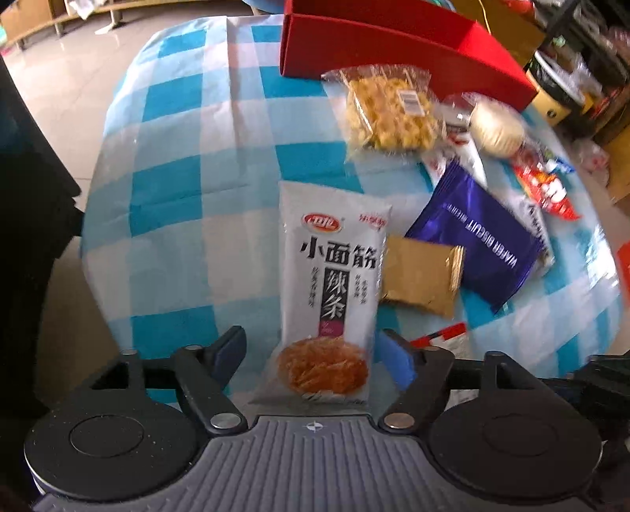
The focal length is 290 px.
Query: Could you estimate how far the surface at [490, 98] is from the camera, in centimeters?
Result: 23.8 cm
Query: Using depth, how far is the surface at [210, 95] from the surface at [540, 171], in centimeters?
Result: 32.5 cm
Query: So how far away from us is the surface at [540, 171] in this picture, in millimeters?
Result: 227 mm
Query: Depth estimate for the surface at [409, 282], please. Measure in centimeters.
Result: 17.6 cm
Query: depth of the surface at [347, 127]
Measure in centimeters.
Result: 21.8 cm
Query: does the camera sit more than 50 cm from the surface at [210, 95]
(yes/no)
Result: no
